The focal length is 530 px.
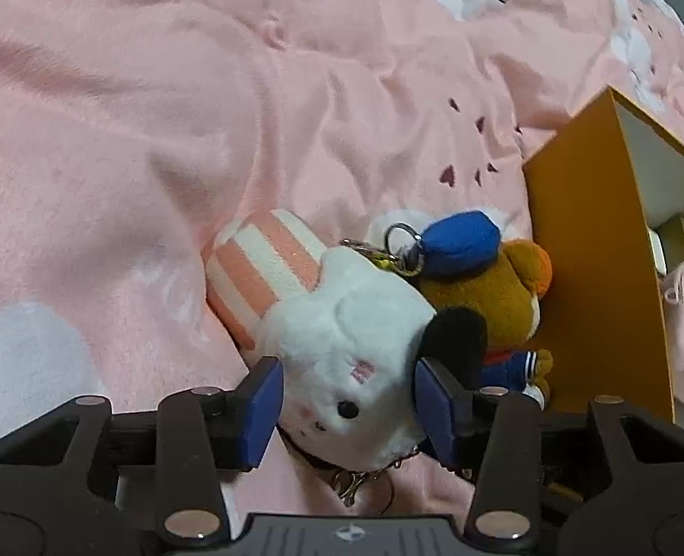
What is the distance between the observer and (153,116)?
163 mm

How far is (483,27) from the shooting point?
446mm

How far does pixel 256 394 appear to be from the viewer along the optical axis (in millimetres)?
113

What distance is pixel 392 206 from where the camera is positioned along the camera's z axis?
0.293 m

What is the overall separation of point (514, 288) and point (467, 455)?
0.151m

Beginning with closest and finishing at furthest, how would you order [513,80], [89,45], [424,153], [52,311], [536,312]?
1. [52,311]
2. [89,45]
3. [536,312]
4. [424,153]
5. [513,80]

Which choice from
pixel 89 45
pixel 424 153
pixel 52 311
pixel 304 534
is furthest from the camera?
pixel 424 153

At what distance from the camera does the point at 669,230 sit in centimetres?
41.1

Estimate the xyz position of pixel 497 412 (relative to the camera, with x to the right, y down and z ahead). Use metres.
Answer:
(0.029, 0.025, 0.094)

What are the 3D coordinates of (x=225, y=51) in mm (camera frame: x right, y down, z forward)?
(-51, -98, 212)

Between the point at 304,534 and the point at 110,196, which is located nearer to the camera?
the point at 304,534

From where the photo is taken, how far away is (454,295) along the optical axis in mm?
243

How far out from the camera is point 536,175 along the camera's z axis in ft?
1.238

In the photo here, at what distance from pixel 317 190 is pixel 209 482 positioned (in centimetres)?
19.9

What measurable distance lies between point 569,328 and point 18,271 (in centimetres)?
27.9

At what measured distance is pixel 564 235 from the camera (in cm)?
32.4

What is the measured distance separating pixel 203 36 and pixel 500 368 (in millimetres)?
208

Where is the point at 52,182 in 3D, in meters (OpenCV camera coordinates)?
(-0.076, -0.024, 0.122)

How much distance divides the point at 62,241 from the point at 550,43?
485 mm

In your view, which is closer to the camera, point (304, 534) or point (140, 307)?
point (304, 534)

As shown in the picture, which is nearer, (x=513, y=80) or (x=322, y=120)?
(x=322, y=120)

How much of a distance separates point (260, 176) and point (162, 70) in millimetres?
65

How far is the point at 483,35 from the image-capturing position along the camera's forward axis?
44.5cm
